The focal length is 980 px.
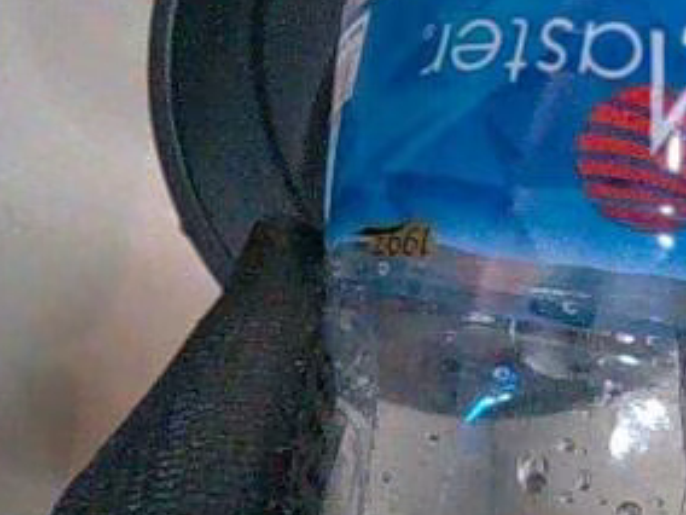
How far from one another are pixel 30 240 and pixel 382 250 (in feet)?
2.089

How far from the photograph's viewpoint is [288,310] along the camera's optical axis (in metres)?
0.081

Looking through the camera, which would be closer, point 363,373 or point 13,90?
point 363,373

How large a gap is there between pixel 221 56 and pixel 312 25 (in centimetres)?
5.5

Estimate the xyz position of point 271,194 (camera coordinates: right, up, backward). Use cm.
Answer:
(-2.7, 2.4, -38.0)

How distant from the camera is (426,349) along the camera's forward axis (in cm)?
7.5

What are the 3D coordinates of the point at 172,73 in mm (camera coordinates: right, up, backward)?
(-59, 65, -348)

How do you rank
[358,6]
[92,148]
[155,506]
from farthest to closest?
1. [92,148]
2. [358,6]
3. [155,506]

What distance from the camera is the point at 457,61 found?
0.075 metres

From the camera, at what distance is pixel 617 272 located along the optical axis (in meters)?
0.070

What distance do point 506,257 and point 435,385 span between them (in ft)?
0.038

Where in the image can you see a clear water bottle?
[590, 102]

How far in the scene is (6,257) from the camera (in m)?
0.685

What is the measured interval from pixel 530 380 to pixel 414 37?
1.14 inches

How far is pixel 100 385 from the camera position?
25.68 inches

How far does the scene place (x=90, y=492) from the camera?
0.217 feet

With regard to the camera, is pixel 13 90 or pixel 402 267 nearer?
pixel 402 267

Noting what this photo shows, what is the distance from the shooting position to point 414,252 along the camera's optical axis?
75mm
